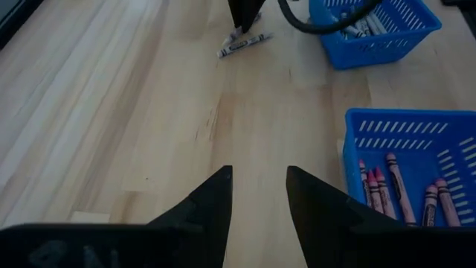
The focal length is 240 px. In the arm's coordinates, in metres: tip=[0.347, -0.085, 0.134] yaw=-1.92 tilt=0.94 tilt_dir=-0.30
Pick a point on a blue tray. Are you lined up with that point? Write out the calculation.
Blue tray: pixel (394, 130)
Spot straight below the gripper: (259, 239)
Error right in the image ~ 0.131 m
Error up in the image ~ 0.086 m
Image right, in the arm's axes = (cos(yaw), sin(yaw)) = (cos(-1.92), sin(-1.92)) = (-0.342, -0.940)
Image up, in the arm's axes = (-sin(yaw), cos(yaw)) = (0.940, -0.342)
Move = error right * image right + error up * image up = 0.131 * (-0.342, -0.940) + 0.086 * (0.940, -0.342) = (0.036, -0.153) m
New position = tip + move = (0.347, -0.085) + (0.036, -0.153) = (0.383, -0.238) m
Length of the move = sqrt(0.036**2 + (-0.153)**2) = 0.157 m
Lined up (within 0.02 m)? 0.157 >= 0.02, so no
